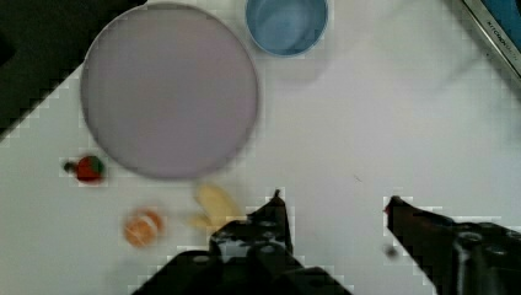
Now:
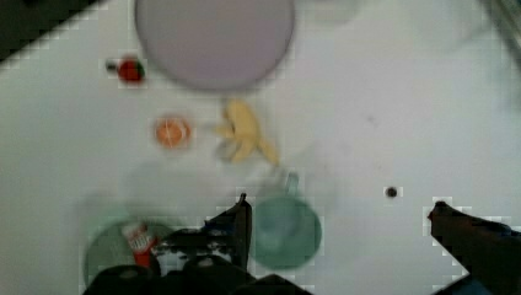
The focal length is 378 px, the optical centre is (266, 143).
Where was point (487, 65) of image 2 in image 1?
out of view
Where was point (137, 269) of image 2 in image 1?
on the gripper
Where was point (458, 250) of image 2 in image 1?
on the gripper
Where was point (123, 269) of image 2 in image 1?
on the gripper
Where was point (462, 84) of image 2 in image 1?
out of view
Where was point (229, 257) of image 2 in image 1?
on the gripper
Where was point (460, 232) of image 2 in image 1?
on the gripper
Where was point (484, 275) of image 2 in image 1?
on the gripper
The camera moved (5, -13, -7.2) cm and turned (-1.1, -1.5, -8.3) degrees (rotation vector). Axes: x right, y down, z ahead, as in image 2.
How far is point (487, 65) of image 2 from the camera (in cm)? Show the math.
Same point in image 1: out of view, so can't triangulate
Depth: about 59.9 cm
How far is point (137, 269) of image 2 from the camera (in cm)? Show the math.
Same point in image 1: it moves with the camera, so can't triangulate
Depth: about 9.7 cm
